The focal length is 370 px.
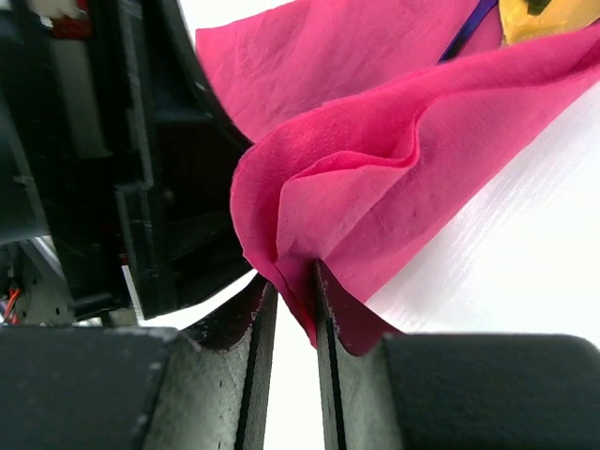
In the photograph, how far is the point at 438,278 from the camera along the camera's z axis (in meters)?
0.17

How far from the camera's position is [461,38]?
0.15m

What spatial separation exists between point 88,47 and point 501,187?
14.9cm

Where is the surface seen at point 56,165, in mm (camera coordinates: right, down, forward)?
(-52, -13, 78)

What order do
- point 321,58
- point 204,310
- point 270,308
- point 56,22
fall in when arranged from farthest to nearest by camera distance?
point 204,310 > point 321,58 > point 270,308 > point 56,22

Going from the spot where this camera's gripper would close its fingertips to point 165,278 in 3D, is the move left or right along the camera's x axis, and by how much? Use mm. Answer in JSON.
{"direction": "left", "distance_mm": 38}

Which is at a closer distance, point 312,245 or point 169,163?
point 169,163

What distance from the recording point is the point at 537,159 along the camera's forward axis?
0.472ft

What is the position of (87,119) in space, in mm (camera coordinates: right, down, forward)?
(-48, -23, 81)

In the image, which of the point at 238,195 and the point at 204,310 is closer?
the point at 238,195

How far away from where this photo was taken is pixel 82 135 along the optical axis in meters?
0.08

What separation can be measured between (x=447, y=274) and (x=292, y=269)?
0.255ft

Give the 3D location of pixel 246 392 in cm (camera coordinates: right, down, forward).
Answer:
(-1.0, 2.9, 6.3)

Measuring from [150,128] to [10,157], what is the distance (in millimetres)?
30

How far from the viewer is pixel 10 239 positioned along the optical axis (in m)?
0.09

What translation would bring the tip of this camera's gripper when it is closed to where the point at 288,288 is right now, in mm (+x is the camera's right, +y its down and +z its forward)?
(-2, 4, -23)

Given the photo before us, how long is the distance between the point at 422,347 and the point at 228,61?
0.21m

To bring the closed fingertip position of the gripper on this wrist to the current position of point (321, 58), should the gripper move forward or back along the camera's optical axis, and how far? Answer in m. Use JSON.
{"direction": "forward", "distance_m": 0.034}

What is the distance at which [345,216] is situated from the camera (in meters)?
0.13

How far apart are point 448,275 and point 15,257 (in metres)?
0.36

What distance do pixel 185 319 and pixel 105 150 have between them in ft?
0.61

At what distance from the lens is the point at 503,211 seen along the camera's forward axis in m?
0.15

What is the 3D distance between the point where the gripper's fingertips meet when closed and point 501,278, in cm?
8.7

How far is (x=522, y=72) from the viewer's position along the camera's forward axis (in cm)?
12.1

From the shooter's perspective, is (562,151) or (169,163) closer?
(169,163)

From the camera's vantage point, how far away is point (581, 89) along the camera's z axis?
12.3cm

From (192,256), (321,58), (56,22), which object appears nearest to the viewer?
(56,22)
